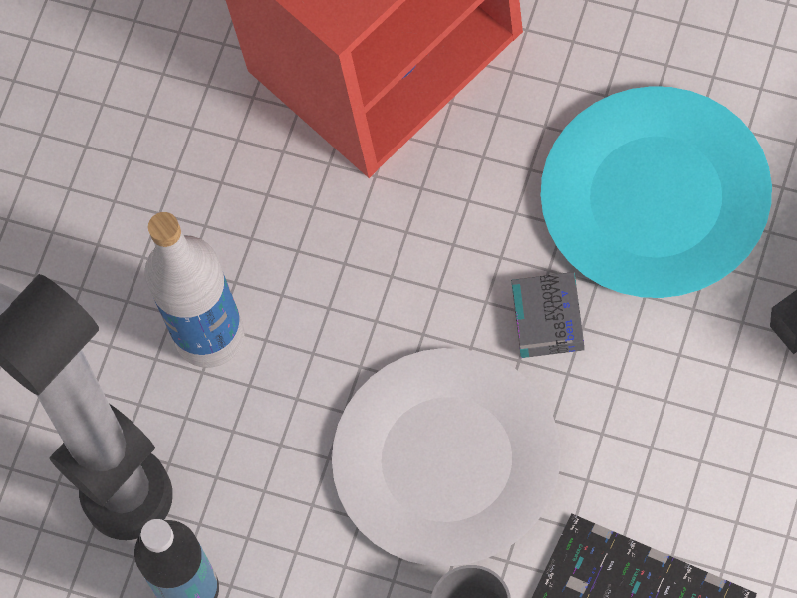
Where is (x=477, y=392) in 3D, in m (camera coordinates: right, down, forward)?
(0.083, 0.098, 3.005)

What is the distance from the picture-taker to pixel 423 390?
301.1cm

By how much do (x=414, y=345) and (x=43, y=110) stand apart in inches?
19.95

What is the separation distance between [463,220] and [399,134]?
12.1 centimetres

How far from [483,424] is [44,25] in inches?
27.27

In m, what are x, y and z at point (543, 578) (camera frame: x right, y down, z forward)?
(0.148, 0.286, 2.924)

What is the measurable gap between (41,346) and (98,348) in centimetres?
58.7

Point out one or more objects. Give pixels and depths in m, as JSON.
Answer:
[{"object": "box", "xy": [547, 315], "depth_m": 3.009}, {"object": "bottle", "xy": [192, 295], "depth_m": 2.870}]

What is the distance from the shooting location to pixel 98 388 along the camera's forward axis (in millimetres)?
2667

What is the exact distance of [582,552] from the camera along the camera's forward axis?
9.613 ft

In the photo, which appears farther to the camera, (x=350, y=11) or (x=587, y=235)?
(x=587, y=235)

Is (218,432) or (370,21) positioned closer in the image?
(370,21)

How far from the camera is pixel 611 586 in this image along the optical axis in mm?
2914

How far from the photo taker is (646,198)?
3.071 meters

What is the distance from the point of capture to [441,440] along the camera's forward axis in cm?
299.3

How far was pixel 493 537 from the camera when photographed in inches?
115.77

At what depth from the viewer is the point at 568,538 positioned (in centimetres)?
293.7
